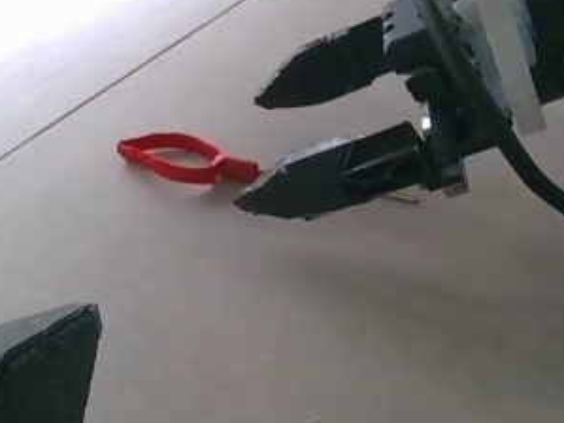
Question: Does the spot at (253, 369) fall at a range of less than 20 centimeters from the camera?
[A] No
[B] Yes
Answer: [A] No

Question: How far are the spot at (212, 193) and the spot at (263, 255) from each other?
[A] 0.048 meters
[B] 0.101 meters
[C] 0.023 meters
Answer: [A] 0.048 meters

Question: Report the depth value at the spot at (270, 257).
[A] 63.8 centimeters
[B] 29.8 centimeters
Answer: [B] 29.8 centimeters

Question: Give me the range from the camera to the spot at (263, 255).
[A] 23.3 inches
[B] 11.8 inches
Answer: [B] 11.8 inches

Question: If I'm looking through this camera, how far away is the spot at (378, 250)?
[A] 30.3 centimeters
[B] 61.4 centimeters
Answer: [A] 30.3 centimeters

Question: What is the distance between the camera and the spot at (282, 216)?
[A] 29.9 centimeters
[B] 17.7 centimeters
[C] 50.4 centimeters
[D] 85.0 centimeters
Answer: [A] 29.9 centimeters

